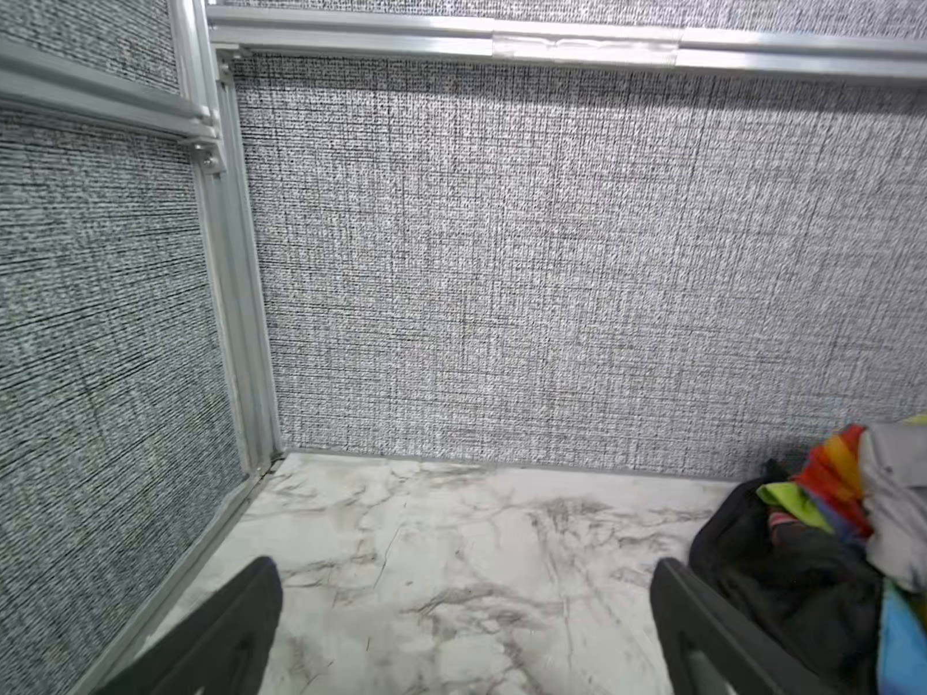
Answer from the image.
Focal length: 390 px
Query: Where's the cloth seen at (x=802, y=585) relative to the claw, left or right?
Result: Right.
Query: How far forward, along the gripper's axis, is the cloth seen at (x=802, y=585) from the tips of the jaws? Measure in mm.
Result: 155 mm.
